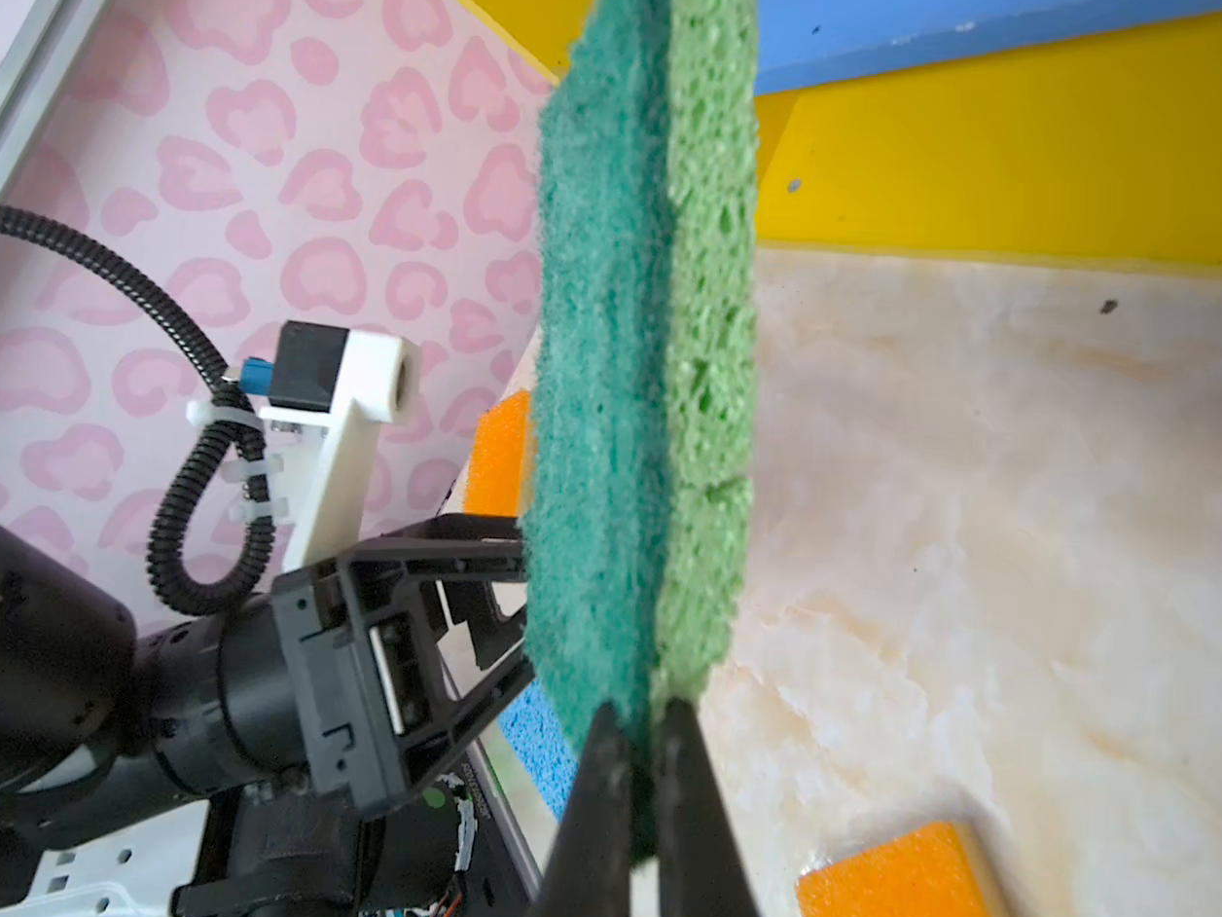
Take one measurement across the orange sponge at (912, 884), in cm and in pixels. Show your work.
Real span: about 7.1 cm
Edge pixels: (798, 884), (997, 884)
Span in pixels = 997 - 798 = 199 px
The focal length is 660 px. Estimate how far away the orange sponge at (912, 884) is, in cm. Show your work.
Depth = focal length * real span / span in pixels = 660 * 7.1 / 199 = 23.5 cm
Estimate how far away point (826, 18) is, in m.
0.243
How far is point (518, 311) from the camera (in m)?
0.704
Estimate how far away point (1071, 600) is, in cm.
24.3
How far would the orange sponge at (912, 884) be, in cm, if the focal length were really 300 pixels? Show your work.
Depth = focal length * real span / span in pixels = 300 * 7.1 / 199 = 10.7 cm
